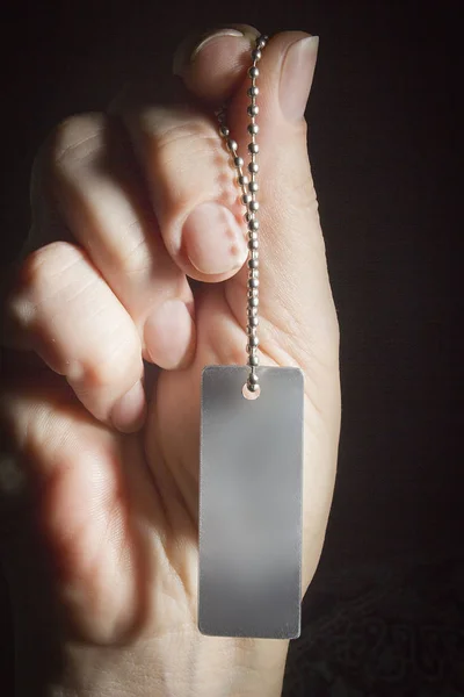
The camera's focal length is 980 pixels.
How much jaw opening does the keychain require?
2.0 cm
Planning a pinch grasp on the silver bead chain located at 251,210: how wide is it?
0.2 cm
What's the depth to the silver bead chain located at 251,210?
20.1 cm
Need the keychain's length.
12.1 cm
How far is the keychain from me, looking through this camera?
19.9 cm
